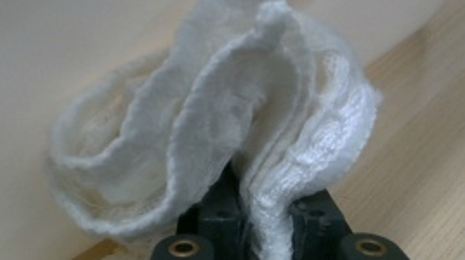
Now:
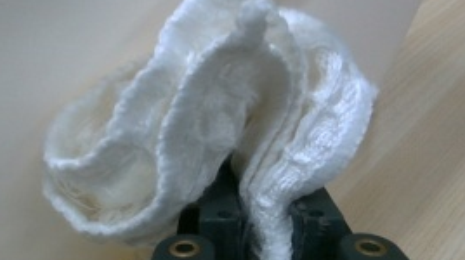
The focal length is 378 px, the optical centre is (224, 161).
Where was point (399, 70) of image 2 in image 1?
[451, 3]
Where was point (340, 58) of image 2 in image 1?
moved
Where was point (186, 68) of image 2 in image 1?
moved
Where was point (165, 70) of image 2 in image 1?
moved
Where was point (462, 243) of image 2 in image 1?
out of view
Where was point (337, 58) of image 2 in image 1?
moved
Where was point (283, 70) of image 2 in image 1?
moved
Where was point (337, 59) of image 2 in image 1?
moved
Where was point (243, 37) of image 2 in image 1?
moved
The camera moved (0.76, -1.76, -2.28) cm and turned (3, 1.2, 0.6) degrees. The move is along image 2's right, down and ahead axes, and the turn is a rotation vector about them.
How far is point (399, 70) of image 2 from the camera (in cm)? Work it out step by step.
In image 1: (451, 3)
Lens distortion: small
With the camera's turn undone = (451, 3) rotated by (-3, -1.2, -0.6) degrees = (434, 25)
Disparity in y = 25 - 70 = -45 px
Pixels from centre = 25 - 161 = -136 px
Depth = (focal length * move down - pixels from centre * move ahead) / disparity = (378 * (-1.76) - (-136) * (-2.28)) / (-45) = (-665.28 - 310.08) / (-45) = -975.36 / (-45) = 21.7 cm
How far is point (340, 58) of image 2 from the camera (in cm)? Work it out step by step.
In image 1: it moved, so can't triangulate
Depth: about 8.5 cm
